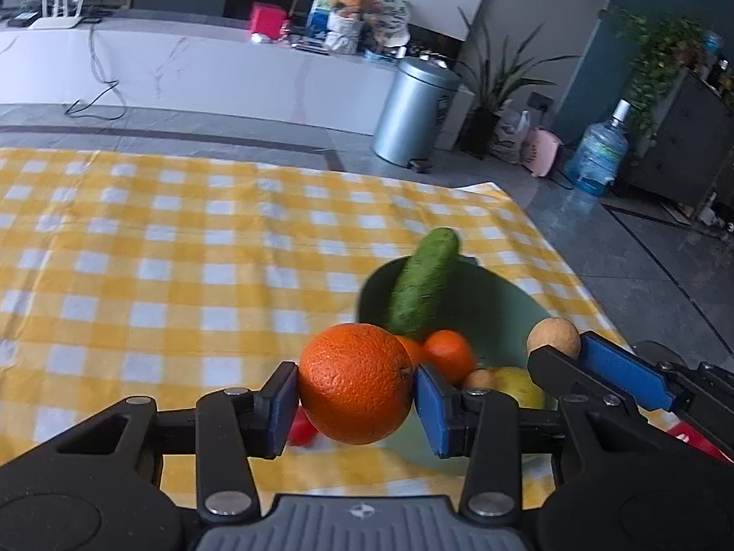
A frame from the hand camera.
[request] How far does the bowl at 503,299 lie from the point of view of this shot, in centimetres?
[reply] 40.1 centimetres
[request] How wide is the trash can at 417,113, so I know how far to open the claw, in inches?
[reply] 9.5 inches
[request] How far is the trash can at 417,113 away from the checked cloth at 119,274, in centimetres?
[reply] 143.1 centimetres
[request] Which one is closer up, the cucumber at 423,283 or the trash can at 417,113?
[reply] The cucumber
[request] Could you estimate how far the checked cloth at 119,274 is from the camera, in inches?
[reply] 14.4 inches
